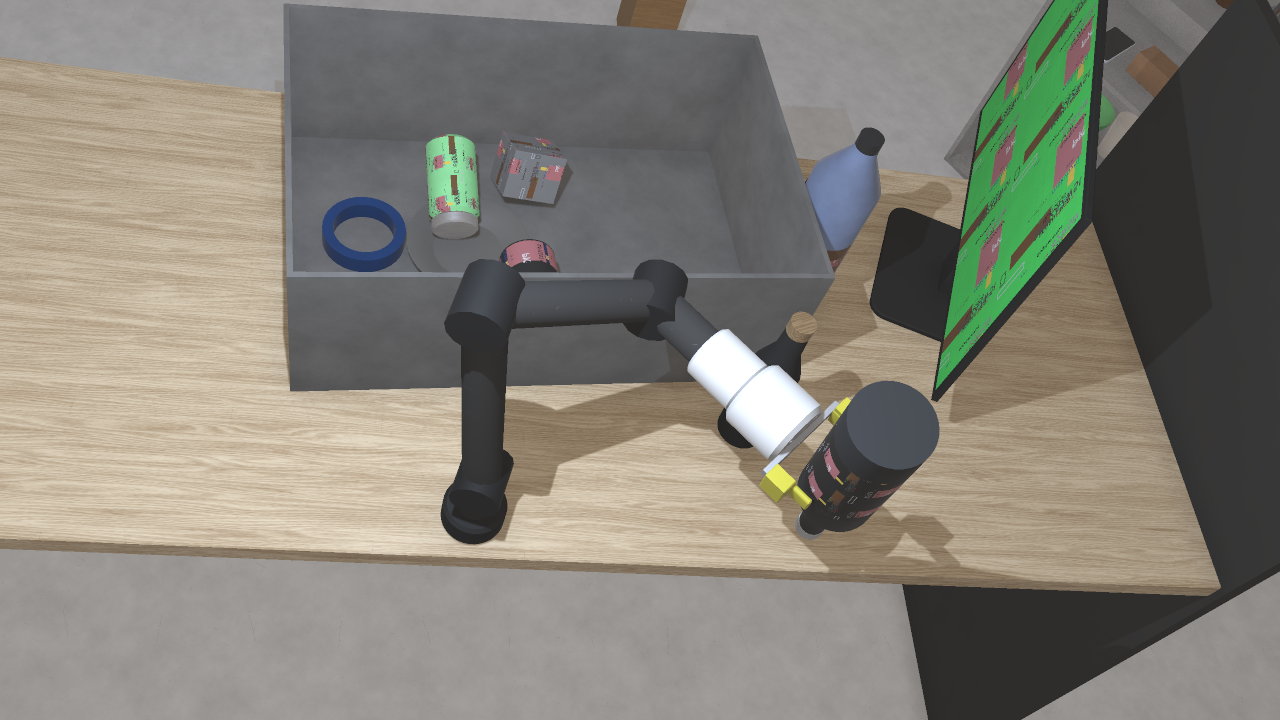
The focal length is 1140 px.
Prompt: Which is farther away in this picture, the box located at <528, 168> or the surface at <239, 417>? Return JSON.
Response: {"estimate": "box located at <528, 168>"}

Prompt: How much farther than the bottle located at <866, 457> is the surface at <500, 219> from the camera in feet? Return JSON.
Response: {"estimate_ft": 2.0}

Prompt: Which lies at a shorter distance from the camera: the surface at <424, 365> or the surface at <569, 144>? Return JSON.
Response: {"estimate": "surface at <424, 365>"}

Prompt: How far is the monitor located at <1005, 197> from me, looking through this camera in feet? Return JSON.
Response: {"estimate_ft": 4.7}

